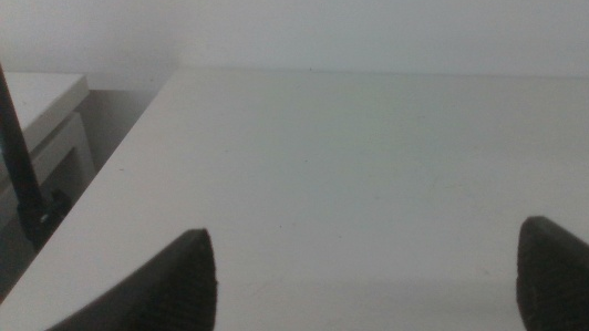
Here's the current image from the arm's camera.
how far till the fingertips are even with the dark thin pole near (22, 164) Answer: That'd be 26.1 cm.
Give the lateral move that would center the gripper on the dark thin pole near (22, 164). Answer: 26.4 cm to the left, approximately.
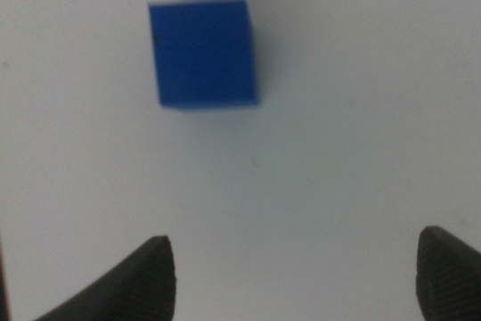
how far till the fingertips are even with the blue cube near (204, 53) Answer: That'd be 11.0 cm.
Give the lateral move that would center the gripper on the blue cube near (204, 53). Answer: 4.4 cm to the left, approximately.
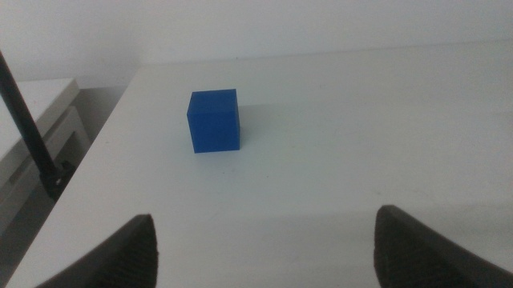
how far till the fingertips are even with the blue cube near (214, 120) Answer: That'd be 25.6 cm.
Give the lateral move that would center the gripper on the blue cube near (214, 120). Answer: 4.6 cm to the left, approximately.
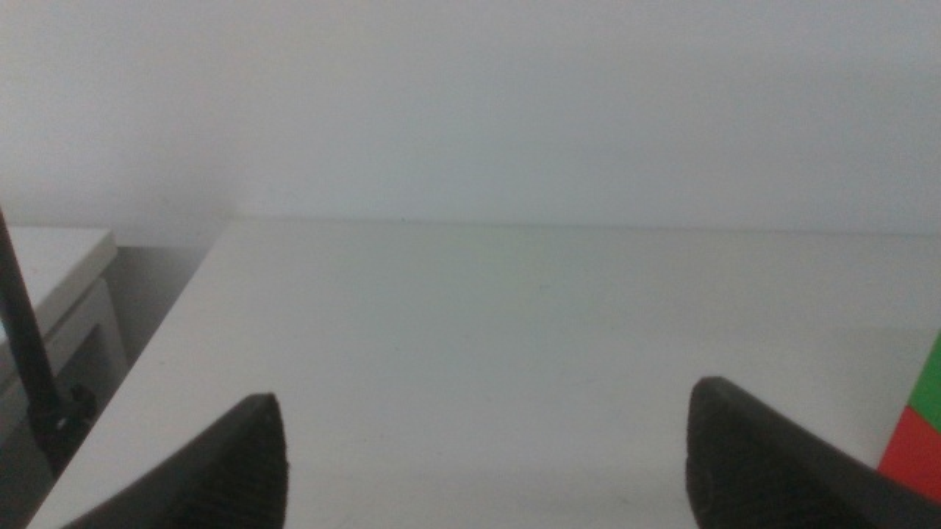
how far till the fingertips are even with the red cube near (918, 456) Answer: That'd be 18.9 cm.
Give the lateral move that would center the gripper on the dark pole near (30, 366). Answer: 27.3 cm to the left, approximately.
